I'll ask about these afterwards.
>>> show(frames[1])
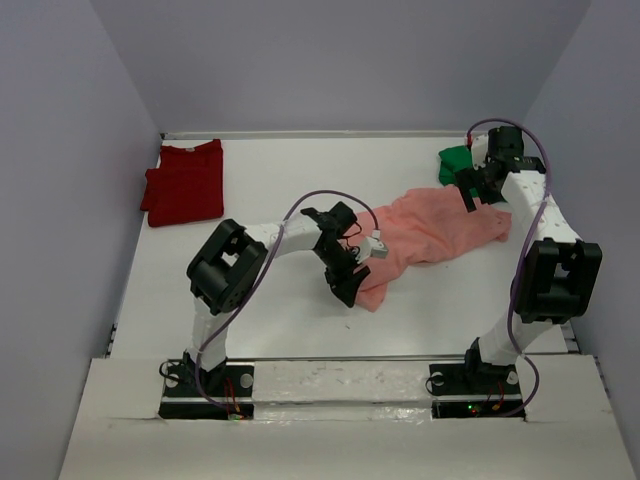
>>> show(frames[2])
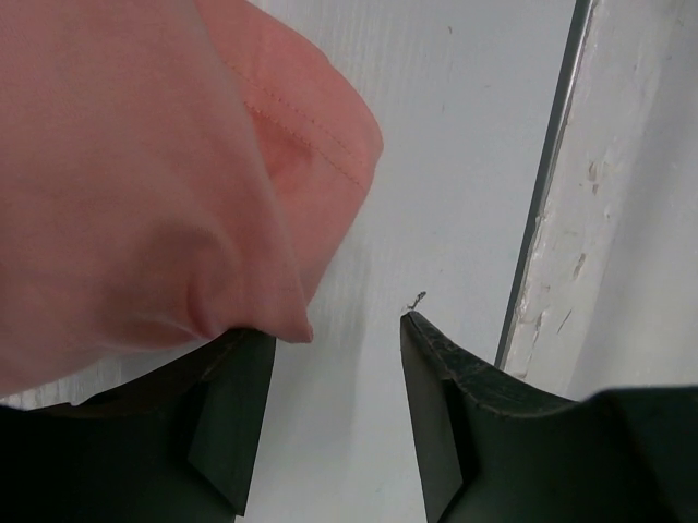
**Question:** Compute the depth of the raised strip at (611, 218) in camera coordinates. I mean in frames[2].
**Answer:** The camera is 268 mm from the raised strip at (611, 218).

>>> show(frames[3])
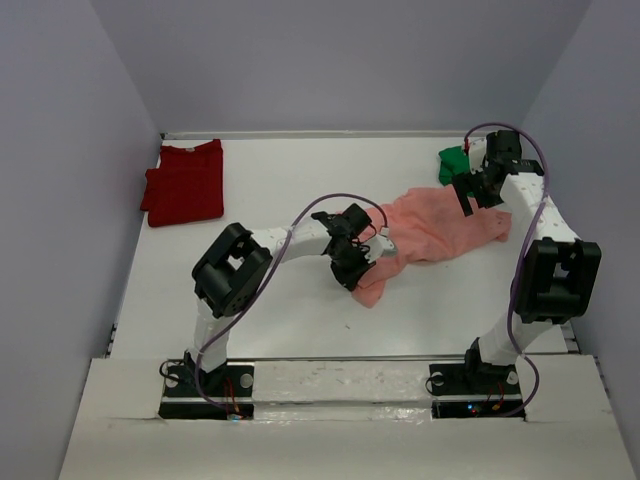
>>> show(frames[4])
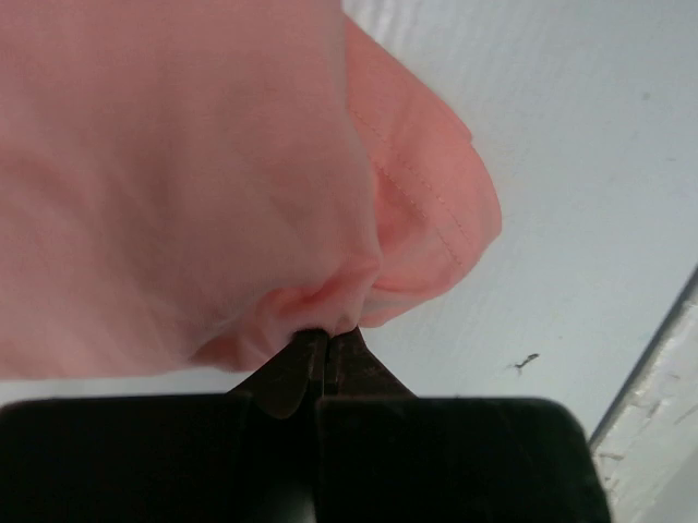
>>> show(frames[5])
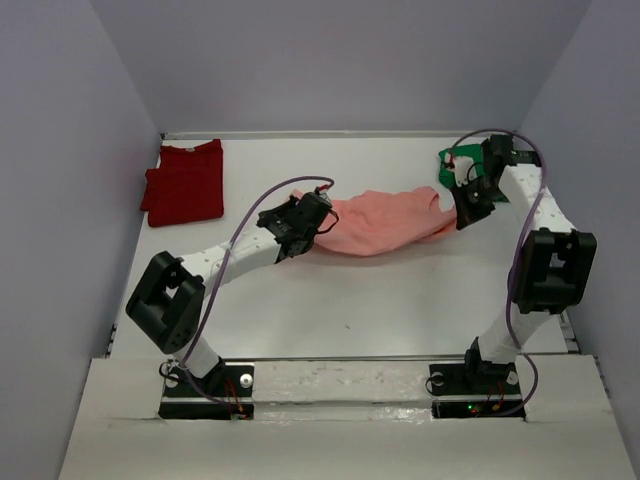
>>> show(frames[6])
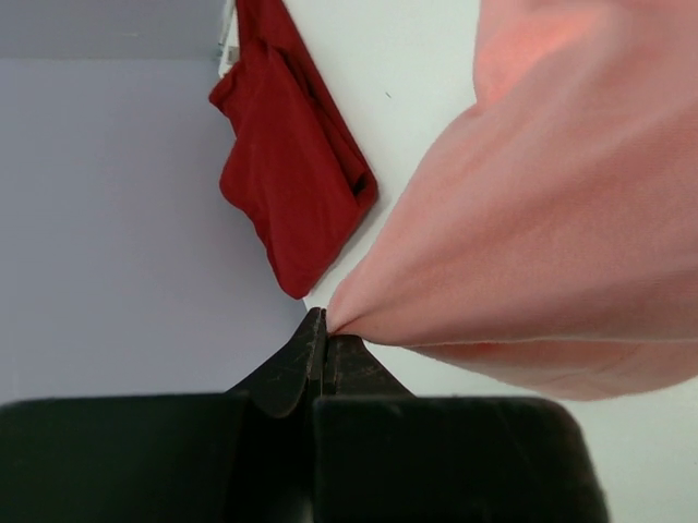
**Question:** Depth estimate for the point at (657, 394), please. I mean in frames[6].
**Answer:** Close to 203 mm.

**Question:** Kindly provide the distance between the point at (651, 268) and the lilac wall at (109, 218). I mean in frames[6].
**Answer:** Best guess: 520 mm.

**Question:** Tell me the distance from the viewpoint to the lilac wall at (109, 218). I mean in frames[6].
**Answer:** The camera is 490 mm from the lilac wall at (109, 218).

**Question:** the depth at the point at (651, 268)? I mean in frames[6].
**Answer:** Approximately 136 mm.

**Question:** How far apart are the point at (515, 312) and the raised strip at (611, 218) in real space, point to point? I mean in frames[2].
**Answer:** Straight line: 93 mm.

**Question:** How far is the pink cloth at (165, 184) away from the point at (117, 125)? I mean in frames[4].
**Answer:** My estimate is 19 mm.

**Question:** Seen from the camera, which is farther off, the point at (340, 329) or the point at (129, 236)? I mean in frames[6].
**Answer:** The point at (129, 236), it's more distant.

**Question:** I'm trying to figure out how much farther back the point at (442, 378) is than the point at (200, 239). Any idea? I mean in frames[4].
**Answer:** 54 mm.

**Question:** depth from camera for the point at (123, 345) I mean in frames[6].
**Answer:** Its depth is about 457 mm.

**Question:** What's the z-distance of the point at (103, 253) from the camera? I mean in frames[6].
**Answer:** It's 476 mm away.

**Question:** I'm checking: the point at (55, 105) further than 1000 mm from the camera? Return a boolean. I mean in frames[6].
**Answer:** false

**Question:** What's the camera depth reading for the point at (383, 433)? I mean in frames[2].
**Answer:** Around 211 mm.

